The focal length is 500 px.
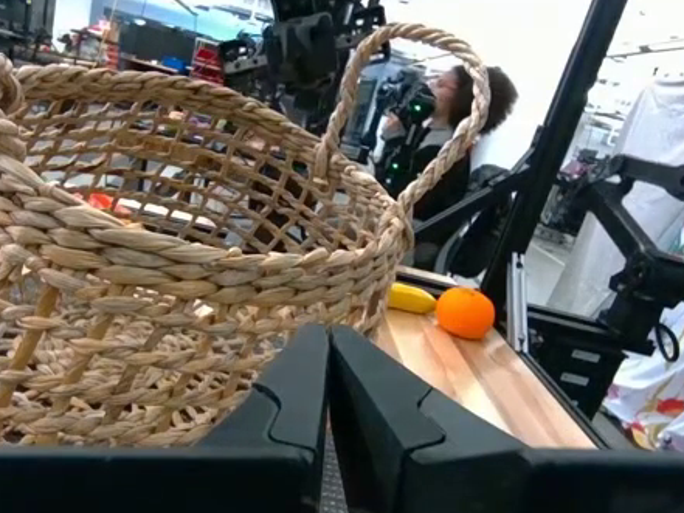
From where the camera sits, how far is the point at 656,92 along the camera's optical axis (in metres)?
3.28

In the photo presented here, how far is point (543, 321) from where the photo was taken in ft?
2.75

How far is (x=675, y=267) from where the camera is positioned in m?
0.84

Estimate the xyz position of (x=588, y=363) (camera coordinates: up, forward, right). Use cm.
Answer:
(-17.7, 86.9, 40.3)

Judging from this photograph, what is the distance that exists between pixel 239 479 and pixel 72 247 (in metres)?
0.16

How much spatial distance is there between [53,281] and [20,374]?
39 mm

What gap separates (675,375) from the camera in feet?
8.56

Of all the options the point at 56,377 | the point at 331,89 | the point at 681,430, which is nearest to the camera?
the point at 56,377

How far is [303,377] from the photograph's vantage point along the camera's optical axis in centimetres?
7.7

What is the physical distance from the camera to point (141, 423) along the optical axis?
0.18m

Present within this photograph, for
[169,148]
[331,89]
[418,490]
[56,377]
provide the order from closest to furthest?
1. [418,490]
2. [56,377]
3. [169,148]
4. [331,89]

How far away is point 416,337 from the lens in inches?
26.35

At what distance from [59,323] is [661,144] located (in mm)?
3581

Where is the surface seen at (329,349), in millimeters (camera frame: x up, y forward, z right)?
(-17, 91, -2)

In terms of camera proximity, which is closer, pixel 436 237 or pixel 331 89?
pixel 331 89

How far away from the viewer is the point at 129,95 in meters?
0.37

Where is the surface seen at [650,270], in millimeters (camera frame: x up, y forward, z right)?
(-22, 841, 483)

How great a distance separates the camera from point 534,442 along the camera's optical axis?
1.643 feet

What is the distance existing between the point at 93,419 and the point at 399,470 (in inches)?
6.28

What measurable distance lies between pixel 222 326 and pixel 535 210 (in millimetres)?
682

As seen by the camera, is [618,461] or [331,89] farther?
[331,89]

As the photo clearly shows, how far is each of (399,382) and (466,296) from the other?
65.4cm
